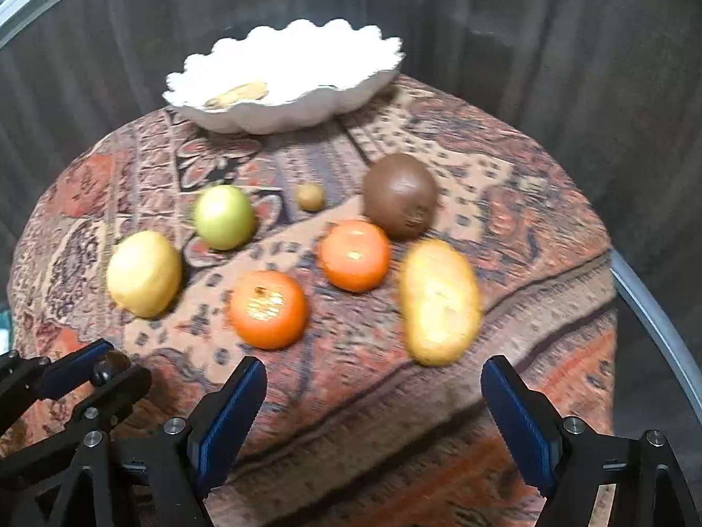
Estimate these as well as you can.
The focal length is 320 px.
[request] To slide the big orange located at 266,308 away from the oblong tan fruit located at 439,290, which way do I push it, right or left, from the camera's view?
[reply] left
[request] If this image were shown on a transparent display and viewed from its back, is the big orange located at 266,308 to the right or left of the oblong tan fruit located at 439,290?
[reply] right
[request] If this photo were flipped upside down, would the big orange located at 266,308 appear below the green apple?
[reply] no
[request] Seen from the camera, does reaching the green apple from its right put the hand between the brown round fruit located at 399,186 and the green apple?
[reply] yes
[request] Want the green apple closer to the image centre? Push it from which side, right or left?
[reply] left
